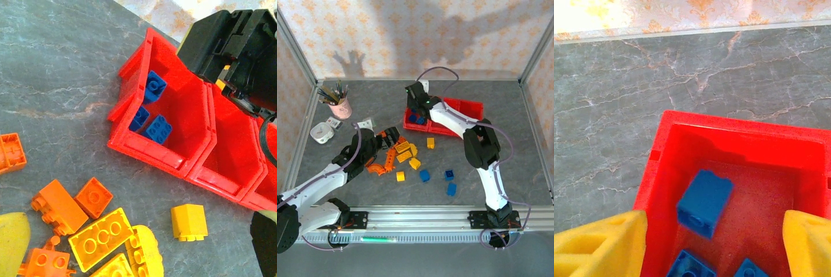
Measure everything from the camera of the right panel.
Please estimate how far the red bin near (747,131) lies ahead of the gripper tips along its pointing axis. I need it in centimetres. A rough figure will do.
About 7 centimetres.
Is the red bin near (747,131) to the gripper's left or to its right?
It's right for the red bin near (747,131).
